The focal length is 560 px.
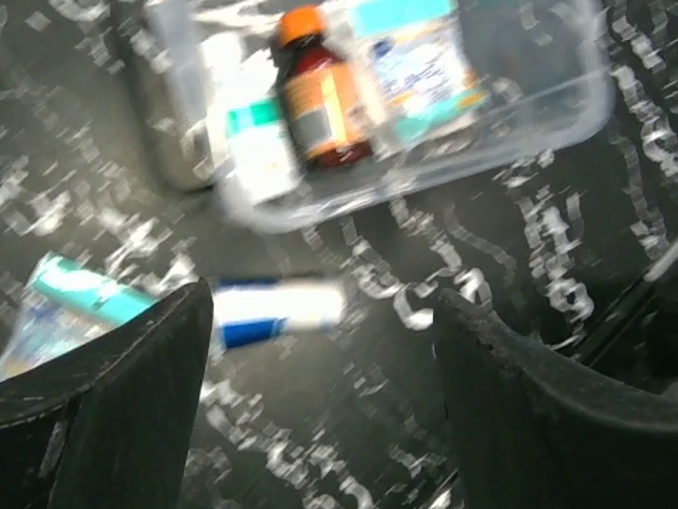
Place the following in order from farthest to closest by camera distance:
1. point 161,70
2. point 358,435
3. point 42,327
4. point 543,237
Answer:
point 543,237 → point 358,435 → point 161,70 → point 42,327

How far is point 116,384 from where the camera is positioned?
0.275 feet

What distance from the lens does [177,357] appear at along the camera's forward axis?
4.57 inches

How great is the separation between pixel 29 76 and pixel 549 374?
13.32 inches

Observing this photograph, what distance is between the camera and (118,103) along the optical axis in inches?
13.16

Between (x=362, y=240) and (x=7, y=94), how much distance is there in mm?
237

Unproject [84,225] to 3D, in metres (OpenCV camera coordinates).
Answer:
(-0.153, -0.017, 0.331)

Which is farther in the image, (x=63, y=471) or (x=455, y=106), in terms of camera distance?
(x=455, y=106)

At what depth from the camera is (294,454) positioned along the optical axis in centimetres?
38.0

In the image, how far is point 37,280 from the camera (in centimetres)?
32.0

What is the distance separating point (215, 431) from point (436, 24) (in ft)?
0.99

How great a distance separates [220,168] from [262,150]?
82 mm

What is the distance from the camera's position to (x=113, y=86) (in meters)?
0.33

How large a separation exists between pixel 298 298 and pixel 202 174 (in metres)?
0.10

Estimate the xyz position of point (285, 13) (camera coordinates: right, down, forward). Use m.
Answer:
(-0.036, -0.161, 0.365)

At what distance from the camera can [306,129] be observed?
341 mm

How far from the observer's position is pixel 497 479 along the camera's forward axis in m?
0.09

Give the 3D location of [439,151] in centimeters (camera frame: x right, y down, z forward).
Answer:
(7.3, -7.5, 40.5)

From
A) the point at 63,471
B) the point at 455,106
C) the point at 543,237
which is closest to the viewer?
the point at 63,471

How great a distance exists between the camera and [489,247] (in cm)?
42.2

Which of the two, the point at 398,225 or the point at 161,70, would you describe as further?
the point at 398,225

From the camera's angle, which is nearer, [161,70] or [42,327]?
[42,327]

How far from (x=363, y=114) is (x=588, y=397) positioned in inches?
11.22
